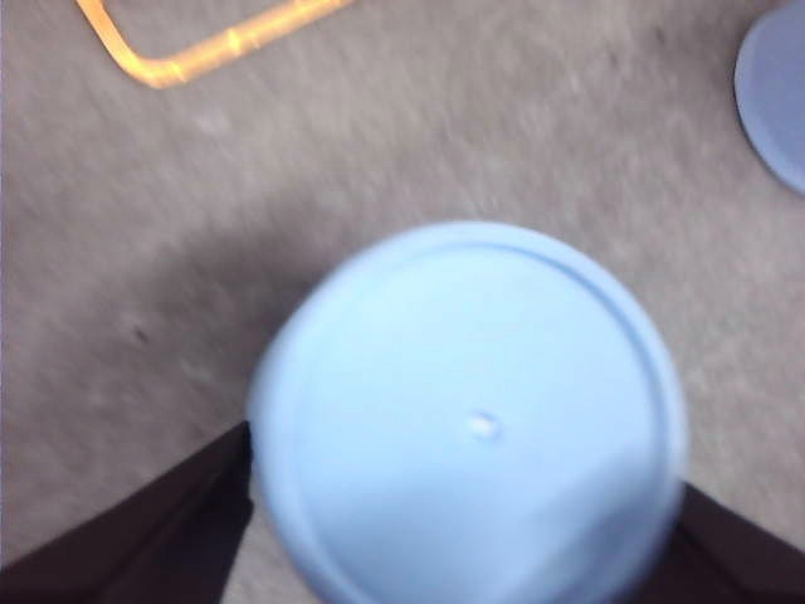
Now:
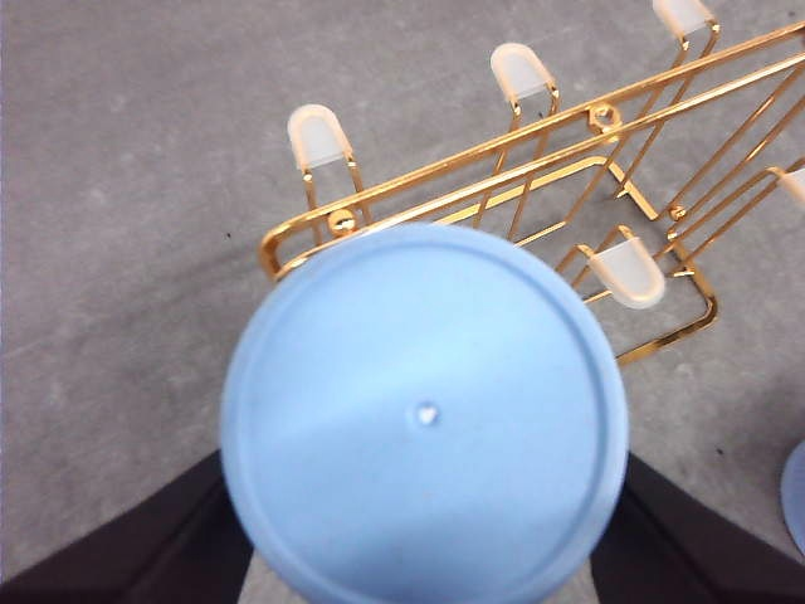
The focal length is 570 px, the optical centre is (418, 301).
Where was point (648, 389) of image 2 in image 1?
out of view
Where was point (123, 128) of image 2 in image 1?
out of view
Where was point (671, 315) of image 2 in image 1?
out of view
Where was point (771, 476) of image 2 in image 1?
[723, 68]
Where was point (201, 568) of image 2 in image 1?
on the gripper
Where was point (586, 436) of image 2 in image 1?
moved
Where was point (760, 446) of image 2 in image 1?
[709, 31]
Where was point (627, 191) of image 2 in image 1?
out of view
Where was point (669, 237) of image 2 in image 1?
out of view
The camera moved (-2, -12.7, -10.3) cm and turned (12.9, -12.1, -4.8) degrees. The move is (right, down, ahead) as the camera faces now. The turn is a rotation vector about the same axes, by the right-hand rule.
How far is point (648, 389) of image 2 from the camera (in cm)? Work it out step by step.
Match in image 1: out of view, so can't triangulate
Depth: about 33.1 cm
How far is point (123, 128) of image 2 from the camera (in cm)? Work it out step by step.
Match in image 1: out of view, so can't triangulate
Depth: about 38.7 cm
